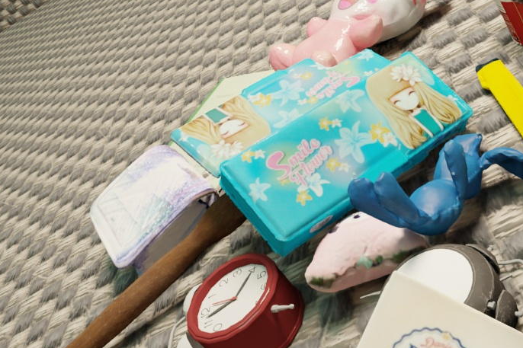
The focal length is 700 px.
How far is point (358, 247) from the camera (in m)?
0.551
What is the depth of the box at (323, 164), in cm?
64.2
